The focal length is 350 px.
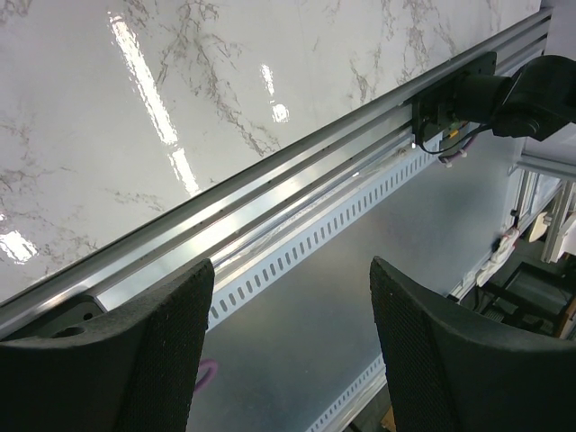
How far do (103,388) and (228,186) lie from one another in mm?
263

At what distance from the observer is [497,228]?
0.854 metres

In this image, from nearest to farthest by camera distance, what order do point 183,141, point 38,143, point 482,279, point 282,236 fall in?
point 38,143
point 183,141
point 282,236
point 482,279

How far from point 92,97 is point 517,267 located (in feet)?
16.233

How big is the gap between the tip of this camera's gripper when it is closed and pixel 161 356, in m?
0.069

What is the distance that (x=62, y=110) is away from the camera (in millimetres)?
217

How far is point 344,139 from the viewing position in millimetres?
395

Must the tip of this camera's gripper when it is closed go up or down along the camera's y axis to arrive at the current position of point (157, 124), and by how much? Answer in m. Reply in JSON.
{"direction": "up", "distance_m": 0.087}

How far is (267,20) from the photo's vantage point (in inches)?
11.15

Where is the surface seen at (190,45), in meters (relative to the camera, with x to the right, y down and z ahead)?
(-0.074, -0.124, 0.252)

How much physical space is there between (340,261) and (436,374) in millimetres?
395

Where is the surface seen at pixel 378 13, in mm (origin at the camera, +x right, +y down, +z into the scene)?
(87, -209, 358)

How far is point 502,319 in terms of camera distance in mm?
4029

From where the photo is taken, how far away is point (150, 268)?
0.295 meters

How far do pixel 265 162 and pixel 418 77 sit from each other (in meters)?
0.249

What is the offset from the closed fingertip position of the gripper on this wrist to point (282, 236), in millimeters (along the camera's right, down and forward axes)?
(-11, 1, 232)

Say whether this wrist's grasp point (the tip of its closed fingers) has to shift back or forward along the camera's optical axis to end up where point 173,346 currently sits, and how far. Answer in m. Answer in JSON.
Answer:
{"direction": "back", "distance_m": 0.050}

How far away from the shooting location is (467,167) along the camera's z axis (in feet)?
2.034

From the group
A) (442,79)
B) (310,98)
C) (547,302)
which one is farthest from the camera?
(547,302)

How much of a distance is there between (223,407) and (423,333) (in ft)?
1.342

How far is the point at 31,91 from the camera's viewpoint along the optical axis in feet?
0.672

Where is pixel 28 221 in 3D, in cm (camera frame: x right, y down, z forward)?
(-17.3, 0.3, 22.7)

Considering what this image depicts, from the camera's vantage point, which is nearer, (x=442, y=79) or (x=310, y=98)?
(x=310, y=98)

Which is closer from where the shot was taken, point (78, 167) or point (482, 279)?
point (78, 167)

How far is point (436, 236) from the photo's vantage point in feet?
2.107

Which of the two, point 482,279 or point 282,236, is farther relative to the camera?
point 482,279

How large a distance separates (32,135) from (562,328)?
4030mm
